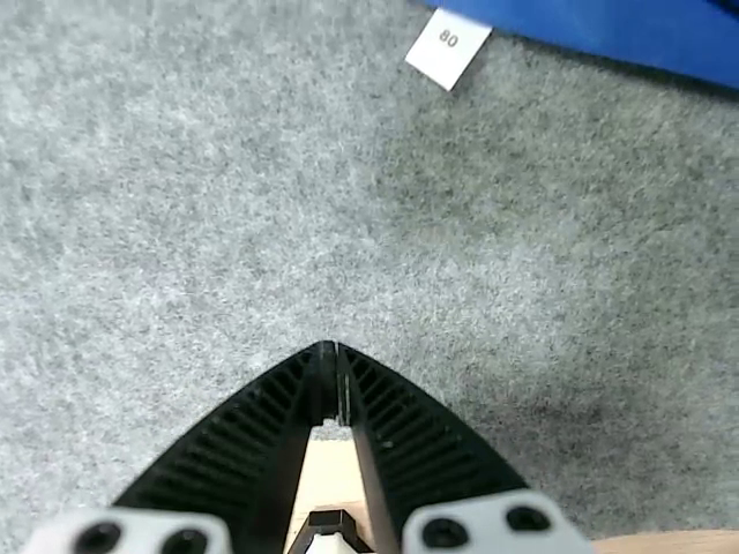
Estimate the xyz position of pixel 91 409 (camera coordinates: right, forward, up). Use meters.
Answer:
(-0.090, 0.180, -0.047)

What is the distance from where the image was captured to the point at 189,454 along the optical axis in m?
0.089

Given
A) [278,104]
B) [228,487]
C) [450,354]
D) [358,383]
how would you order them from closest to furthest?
[228,487] < [358,383] < [278,104] < [450,354]

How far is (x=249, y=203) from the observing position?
0.487 feet

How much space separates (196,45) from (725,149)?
141mm

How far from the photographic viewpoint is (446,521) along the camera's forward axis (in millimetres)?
72

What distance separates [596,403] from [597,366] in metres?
0.014

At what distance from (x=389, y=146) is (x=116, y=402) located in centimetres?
12.4

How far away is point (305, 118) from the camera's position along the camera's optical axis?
139 millimetres

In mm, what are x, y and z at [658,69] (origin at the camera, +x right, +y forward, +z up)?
(76, 132, 51)

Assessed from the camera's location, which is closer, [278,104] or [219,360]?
[278,104]

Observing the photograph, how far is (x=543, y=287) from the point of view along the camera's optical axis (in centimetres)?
15.5

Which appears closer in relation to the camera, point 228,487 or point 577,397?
point 228,487

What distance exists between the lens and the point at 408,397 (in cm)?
10.4

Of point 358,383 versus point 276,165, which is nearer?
point 358,383

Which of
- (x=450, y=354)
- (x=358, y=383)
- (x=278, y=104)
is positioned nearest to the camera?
(x=358, y=383)

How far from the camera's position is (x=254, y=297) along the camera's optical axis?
16.0 cm

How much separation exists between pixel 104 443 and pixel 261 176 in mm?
114

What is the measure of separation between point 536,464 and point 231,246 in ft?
0.410

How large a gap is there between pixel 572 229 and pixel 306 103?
0.266ft

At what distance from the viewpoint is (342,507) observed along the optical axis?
19.3 cm

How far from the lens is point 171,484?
0.082 metres

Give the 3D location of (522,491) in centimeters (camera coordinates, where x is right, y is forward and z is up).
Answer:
(2.5, 7.9, -3.3)
